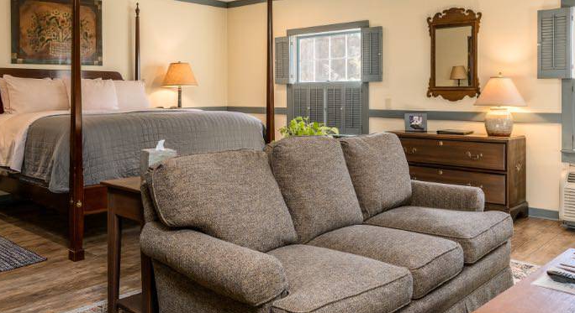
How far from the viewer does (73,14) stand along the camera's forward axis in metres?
3.76

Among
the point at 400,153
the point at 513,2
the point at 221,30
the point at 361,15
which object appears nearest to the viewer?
the point at 400,153

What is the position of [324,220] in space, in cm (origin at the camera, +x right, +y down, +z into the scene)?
(16, 30, 267)

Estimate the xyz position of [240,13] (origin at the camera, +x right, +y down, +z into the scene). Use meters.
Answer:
(-0.66, -1.92, 7.73)

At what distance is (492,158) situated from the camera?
5158 millimetres

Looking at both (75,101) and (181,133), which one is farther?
(181,133)

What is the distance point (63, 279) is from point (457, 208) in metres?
2.35

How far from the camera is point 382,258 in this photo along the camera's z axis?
7.73 feet

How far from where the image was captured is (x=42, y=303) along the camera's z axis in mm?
2958

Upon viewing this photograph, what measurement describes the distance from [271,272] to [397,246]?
82cm

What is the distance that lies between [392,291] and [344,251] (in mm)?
475

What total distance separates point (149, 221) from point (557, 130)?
423 centimetres

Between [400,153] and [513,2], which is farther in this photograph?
[513,2]

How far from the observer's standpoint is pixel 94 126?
408 cm

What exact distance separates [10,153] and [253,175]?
9.74 feet

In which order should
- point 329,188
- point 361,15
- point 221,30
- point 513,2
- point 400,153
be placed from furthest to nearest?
point 221,30 → point 361,15 → point 513,2 → point 400,153 → point 329,188

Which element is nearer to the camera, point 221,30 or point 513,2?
point 513,2

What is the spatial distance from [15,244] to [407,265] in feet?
10.2

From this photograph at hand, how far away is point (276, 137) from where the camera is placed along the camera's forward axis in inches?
292

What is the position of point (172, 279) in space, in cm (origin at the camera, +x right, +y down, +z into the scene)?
(-45, 48, 218)

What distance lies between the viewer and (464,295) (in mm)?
2671

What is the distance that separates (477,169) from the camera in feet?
17.2

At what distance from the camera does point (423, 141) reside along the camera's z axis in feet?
18.3
